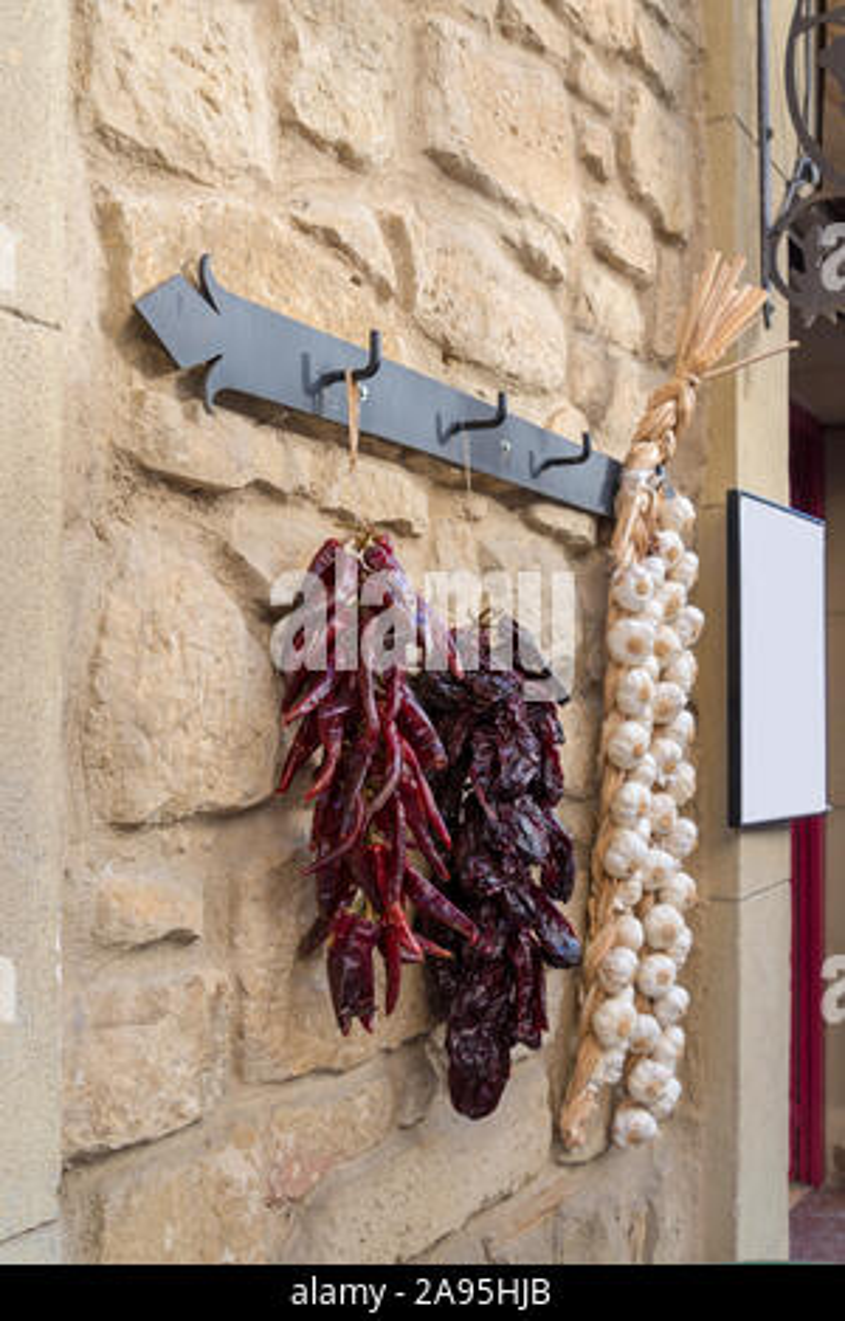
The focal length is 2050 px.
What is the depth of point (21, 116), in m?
1.486
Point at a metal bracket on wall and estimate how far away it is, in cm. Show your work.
Pixel: (384, 392)
Opposite edges: (136, 302), (615, 494)
Size in the image = sqrt((615 - 136)^2 + (494 - 302)^2) = 516 px
Actual size ≈ 44.2 cm
Distance = focal length * actual size / size in the image = 2050 * 44.2 / 516 = 175.6 cm
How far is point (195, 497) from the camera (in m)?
1.678
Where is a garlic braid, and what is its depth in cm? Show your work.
Pixel: (646, 753)
Opposite edges: (621, 1142), (714, 263)
Size in the image = sqrt((714 - 621)^2 + (1142 - 263)^2) = 884 px
Actual size ≈ 95.7 cm
Distance = focal length * actual size / size in the image = 2050 * 95.7 / 884 = 221.9 cm
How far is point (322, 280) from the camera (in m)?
1.800
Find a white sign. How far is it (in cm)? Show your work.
Pixel: (775, 663)
Opposite edges: (773, 505), (778, 821)
Size in the image = sqrt((778 - 773)^2 + (821 - 505)^2) = 316 px
Actual size ≈ 38.9 cm
Distance = focal length * actual size / size in the image = 2050 * 38.9 / 316 = 252.4 cm
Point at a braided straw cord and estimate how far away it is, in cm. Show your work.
Pixel: (629, 550)
Opposite edges: (561, 1133), (714, 254)
Size in the image = sqrt((714 - 561)^2 + (1133 - 254)^2) = 892 px
Actual size ≈ 98.1 cm
Distance = focal length * actual size / size in the image = 2050 * 98.1 / 892 = 225.5 cm
